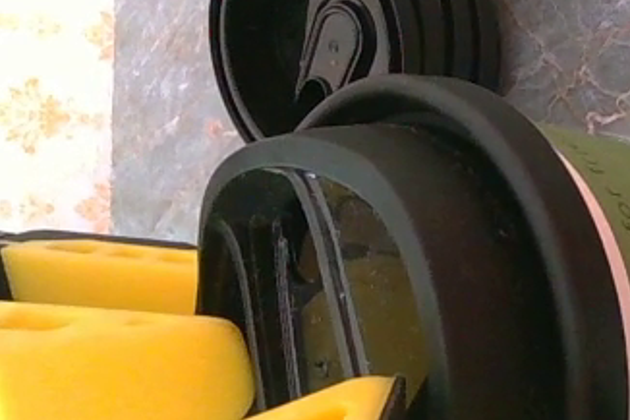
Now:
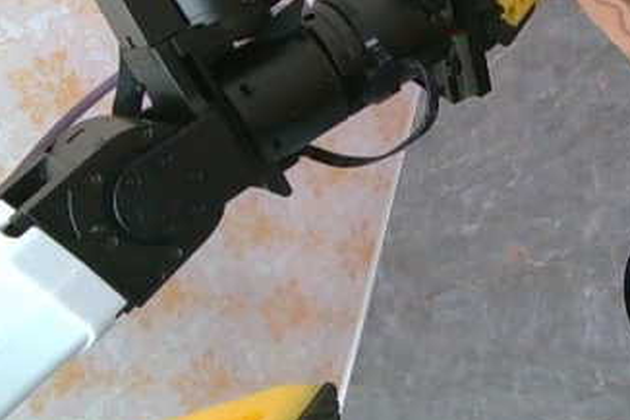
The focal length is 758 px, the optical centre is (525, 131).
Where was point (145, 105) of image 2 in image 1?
moved
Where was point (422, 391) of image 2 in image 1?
hidden
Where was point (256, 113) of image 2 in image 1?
moved
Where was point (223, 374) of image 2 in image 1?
out of view
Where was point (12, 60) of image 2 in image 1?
out of view
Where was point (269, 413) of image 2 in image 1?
on the gripper
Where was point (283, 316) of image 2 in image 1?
hidden
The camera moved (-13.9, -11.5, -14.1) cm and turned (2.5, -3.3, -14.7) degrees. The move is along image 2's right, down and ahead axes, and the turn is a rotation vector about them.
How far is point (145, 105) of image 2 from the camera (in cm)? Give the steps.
In image 1: it moved, so can't triangulate
Estimated depth ≈ 33.0 cm
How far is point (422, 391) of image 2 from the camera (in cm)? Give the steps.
In image 1: hidden, so can't triangulate
Estimated depth ≈ 60.5 cm
